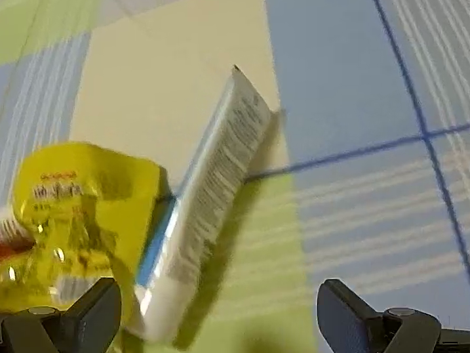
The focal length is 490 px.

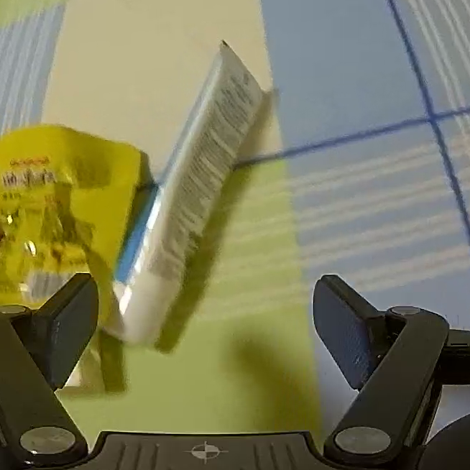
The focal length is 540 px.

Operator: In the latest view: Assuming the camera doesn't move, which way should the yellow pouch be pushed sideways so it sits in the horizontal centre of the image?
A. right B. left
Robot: A. right
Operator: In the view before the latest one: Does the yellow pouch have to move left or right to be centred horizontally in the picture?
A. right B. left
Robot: A. right
